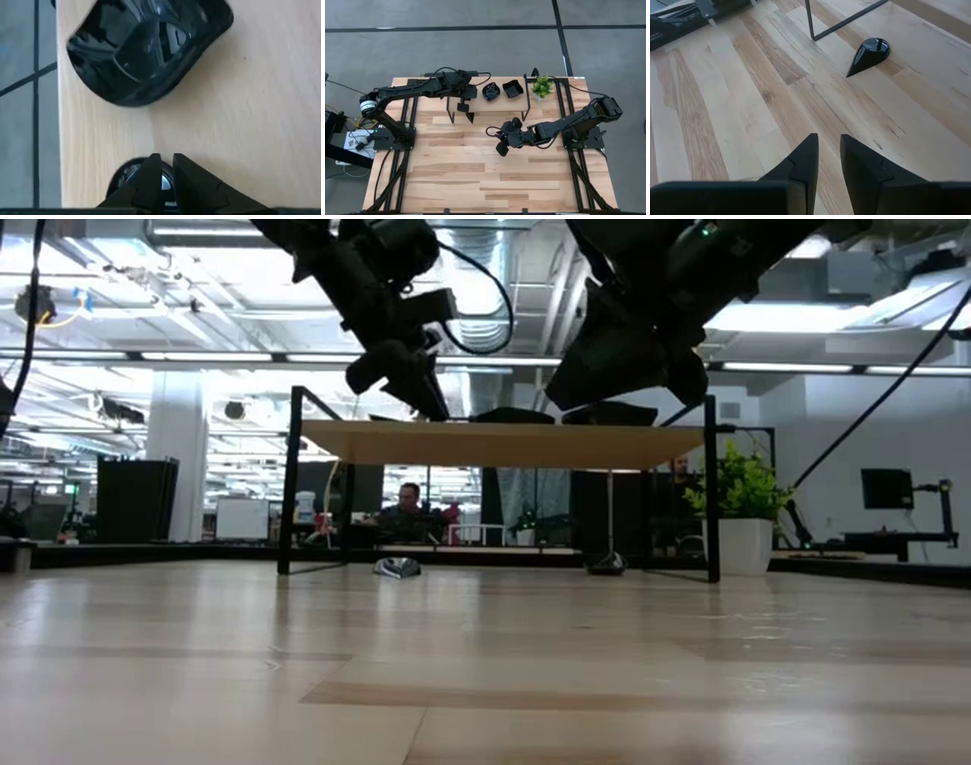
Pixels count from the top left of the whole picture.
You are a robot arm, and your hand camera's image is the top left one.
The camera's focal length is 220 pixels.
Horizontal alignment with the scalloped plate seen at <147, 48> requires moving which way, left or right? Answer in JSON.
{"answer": "left"}
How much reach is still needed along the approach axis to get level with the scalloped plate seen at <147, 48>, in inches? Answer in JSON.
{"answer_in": 1.7}
